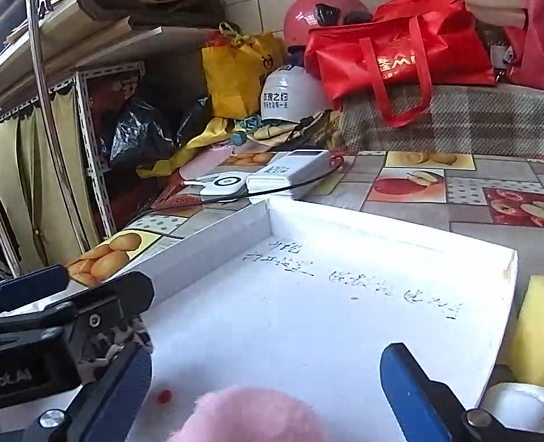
If I drew a straight line from the surface at (x=142, y=377) to the surface at (x=305, y=76), how long would it be (cm)? Number only. 88.1
how far away is the surface at (x=453, y=377) from the camera in this shot
(in cm) Number only. 16.7
need distance the surface at (x=276, y=280) to the surface at (x=484, y=71)
(in cm) Number only. 66.2
From where this photo was taken, how far away is the surface at (x=72, y=341) (cm)? Number only. 10.0
So how far away from us is the surface at (x=377, y=427) in this picture (cm)? Number only. 14.9
Please report the distance between the lens and the surface at (x=305, y=76). (in cm) Number only. 85.7
